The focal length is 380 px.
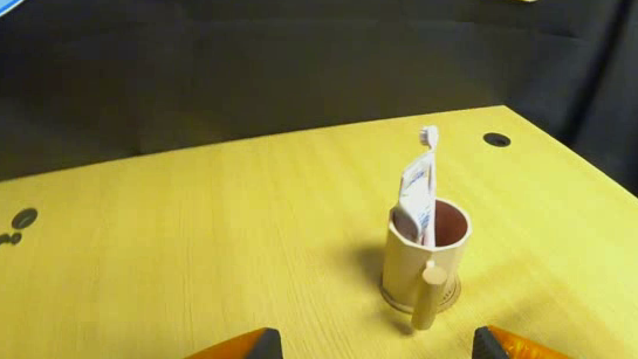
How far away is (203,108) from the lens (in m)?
0.551

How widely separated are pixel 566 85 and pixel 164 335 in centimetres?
90.7

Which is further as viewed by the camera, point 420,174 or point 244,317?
point 244,317

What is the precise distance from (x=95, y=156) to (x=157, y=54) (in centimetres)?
23.5

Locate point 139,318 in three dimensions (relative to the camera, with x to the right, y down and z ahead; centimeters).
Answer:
(-19.8, 16.7, 34.7)

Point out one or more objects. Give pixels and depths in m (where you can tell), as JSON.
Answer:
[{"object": "white toothbrush", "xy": [430, 154]}, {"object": "beige cup", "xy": [423, 267], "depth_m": 0.314}, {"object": "wooden desktop", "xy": [192, 268], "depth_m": 0.407}]

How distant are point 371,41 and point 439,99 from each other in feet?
0.671

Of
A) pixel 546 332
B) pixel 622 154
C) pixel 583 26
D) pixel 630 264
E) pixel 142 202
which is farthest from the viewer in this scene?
pixel 622 154

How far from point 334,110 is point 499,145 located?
0.301 meters

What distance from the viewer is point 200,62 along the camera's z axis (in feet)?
1.607

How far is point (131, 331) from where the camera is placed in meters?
0.332

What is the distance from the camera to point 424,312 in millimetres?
307

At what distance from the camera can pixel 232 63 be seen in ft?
1.668

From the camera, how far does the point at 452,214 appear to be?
1.137ft

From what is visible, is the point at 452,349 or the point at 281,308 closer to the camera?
the point at 452,349

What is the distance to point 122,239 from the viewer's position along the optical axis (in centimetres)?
44.0

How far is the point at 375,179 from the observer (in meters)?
0.536

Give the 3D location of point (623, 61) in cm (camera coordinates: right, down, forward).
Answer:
(65.4, -29.9, 58.2)
